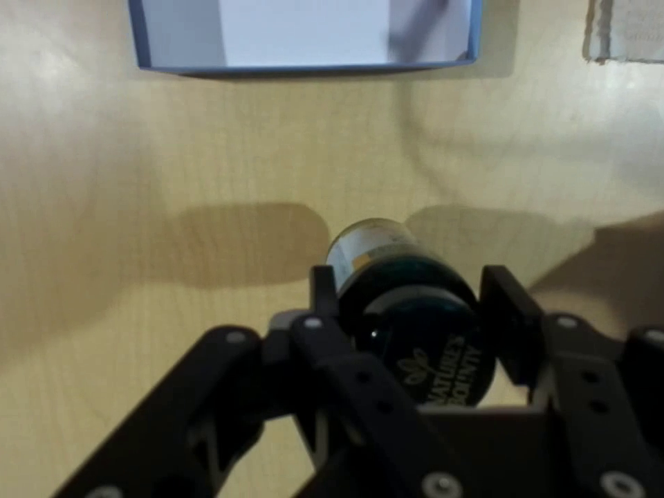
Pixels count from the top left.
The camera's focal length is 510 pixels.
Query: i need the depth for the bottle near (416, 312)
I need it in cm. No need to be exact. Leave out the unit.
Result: 14
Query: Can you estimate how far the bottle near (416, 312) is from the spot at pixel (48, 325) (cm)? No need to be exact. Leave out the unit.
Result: 28
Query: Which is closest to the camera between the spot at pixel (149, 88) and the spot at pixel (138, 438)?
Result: spot at pixel (138, 438)
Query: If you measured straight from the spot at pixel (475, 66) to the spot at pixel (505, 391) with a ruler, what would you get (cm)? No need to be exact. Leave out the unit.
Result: 21
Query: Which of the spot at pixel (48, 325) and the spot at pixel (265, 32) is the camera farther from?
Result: spot at pixel (48, 325)
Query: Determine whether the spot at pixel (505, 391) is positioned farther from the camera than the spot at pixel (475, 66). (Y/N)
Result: Y.
